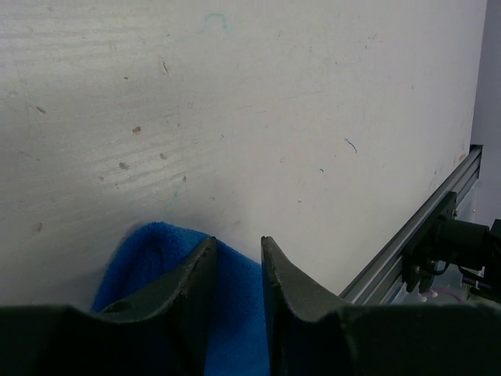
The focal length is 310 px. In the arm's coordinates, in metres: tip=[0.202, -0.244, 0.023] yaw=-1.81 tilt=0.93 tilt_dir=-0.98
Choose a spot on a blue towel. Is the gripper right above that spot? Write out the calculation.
Blue towel: pixel (237, 352)
Going straight down, the gripper lands at: (215, 230)
Offset right in the picture ≈ -0.012 m (as if seen from straight overhead; perspective puts the point's pixel right of the landing spot)
Offset up in the picture ≈ -0.047 m
Picture right, in the arm's axes = (cos(yaw), sin(yaw)) = (cos(-1.81), sin(-1.81)) = (-0.237, -0.972)
Picture up, in the arm's axes = (-sin(yaw), cos(yaw)) = (0.972, -0.237)
Move = offset right * picture right + offset up * picture up = -0.012 * (-0.237, -0.972) + (-0.047) * (0.972, -0.237) = (-0.043, 0.023) m
Target = tip + move = (0.202, -0.244) + (-0.043, 0.023) = (0.159, -0.221) m
Length of the move = sqrt((-0.043)^2 + 0.023^2) = 0.049 m
Lined up (within 0.02 m)? 0.049 >= 0.02, so no
